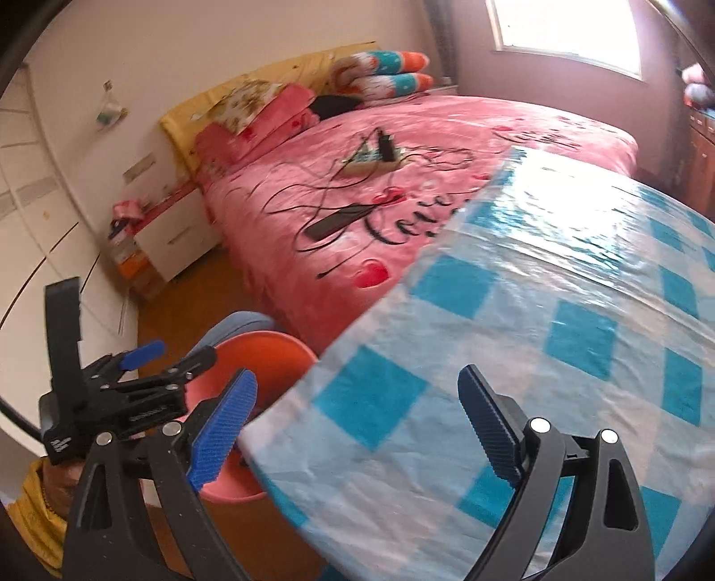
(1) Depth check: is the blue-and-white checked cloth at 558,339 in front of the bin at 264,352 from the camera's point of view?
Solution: yes
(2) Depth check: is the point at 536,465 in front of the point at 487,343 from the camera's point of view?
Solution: yes
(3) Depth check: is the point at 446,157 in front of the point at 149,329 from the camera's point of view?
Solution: yes
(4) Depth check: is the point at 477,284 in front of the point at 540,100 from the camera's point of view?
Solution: yes
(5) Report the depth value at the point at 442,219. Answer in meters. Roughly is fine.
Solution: Seen from the camera, the point at 442,219 lies at a depth of 0.45 m.
